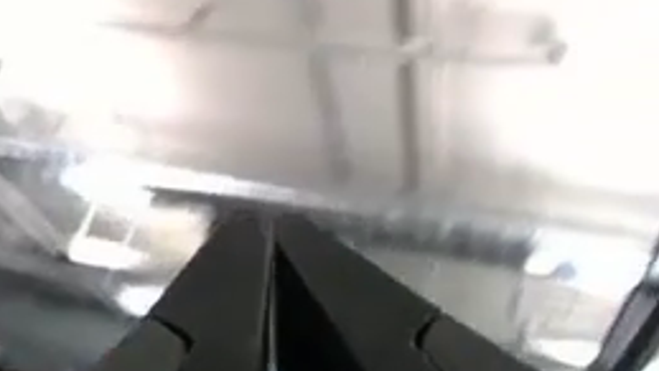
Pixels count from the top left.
Seen from the camera, pixel (x=352, y=69) lies at a depth of 369 centimeters.
The distance between the lens and pixel (x=288, y=52) is 369 centimeters.
Looking through the camera, pixel (x=296, y=326) is about 9 centimeters away.
From the viewpoint of this photo, pixel (x=553, y=97) is 350 centimeters away.
The distance of pixel (x=141, y=72) from pixel (x=352, y=69) is about 114 centimeters.
Depth-wise, of pixel (x=388, y=52) and pixel (x=375, y=151), the nearer is pixel (x=388, y=52).
